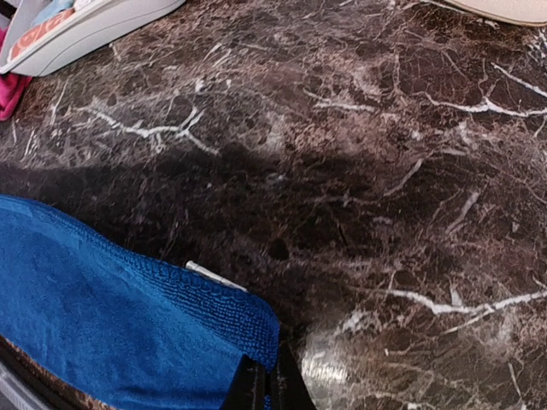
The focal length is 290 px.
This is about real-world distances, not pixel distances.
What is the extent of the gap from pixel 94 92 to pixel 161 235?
207mm

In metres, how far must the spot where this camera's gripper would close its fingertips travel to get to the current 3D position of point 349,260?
0.128

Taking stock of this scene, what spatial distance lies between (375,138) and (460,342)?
0.572ft

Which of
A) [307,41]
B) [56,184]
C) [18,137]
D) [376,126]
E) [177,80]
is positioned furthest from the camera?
[18,137]

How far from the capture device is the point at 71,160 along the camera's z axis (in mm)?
293

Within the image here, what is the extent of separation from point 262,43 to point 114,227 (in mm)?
227

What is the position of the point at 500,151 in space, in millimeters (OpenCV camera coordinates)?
(191, -44, 183)

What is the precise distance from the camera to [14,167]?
1.089 feet

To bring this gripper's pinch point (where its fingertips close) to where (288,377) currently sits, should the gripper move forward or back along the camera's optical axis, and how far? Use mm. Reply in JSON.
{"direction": "back", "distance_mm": 23}

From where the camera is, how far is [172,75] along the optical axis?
0.268 metres

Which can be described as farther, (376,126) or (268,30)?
(268,30)

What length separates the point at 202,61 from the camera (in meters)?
0.261

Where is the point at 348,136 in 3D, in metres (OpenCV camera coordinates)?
(0.064, -0.054, 0.217)

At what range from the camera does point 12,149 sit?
0.342m

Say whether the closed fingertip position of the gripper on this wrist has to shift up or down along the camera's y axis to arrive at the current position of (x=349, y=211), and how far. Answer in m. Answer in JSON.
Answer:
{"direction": "up", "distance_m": 0.048}

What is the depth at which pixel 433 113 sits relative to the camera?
201mm

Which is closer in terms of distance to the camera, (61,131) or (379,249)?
(379,249)

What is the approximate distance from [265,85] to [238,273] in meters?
0.159

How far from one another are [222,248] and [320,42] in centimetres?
19.9

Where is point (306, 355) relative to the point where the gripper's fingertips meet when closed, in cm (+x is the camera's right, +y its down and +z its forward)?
(3.1, 6.3, 11.0)

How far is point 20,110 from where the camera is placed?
1.152 feet

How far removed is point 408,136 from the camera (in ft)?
0.673

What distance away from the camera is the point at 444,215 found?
0.628 feet

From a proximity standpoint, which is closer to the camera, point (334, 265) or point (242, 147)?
point (334, 265)

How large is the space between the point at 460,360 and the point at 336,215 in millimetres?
156

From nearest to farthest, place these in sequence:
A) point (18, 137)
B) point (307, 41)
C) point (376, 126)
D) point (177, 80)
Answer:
point (376, 126) → point (307, 41) → point (177, 80) → point (18, 137)

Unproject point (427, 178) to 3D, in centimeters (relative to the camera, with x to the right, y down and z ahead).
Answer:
(12.2, -2.1, 19.8)
